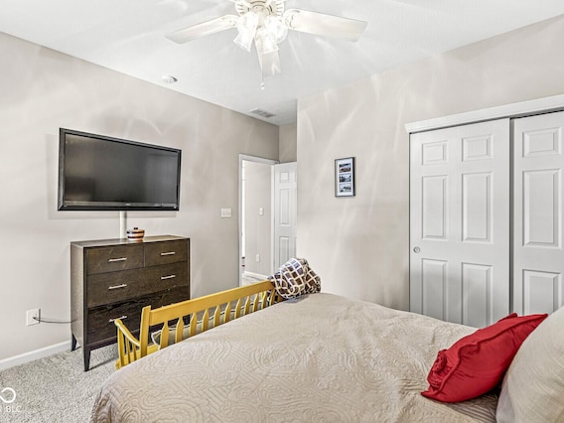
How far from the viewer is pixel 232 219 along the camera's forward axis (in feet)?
13.9

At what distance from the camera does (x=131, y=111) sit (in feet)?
10.4

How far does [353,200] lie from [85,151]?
2.62 metres

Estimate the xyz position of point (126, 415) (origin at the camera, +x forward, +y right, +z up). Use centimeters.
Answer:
(102, -52, -68)

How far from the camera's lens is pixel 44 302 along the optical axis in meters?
2.57

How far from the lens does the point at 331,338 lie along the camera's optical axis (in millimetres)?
1522

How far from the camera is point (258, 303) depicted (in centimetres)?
212

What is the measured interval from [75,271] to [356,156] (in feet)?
9.35

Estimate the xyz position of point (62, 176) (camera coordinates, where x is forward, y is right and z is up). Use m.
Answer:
(2.55, -1.85, 0.30)

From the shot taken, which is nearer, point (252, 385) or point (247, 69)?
point (252, 385)

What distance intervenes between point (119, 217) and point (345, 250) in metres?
2.37

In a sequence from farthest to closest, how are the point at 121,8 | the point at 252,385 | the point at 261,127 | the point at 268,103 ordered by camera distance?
the point at 261,127 > the point at 268,103 > the point at 121,8 > the point at 252,385

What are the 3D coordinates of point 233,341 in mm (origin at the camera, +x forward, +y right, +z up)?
(1443, -228, -615)

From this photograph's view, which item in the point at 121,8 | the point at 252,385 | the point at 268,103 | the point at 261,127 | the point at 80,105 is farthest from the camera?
the point at 261,127

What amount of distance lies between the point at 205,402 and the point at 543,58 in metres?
3.07

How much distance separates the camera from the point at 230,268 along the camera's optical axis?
13.8ft

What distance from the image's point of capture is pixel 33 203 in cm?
251

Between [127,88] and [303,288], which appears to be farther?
[127,88]

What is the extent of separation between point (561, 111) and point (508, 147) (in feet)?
1.20

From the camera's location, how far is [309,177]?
3739 mm

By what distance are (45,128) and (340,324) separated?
2.83 meters

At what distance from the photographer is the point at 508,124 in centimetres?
234

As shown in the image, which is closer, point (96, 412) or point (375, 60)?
point (96, 412)
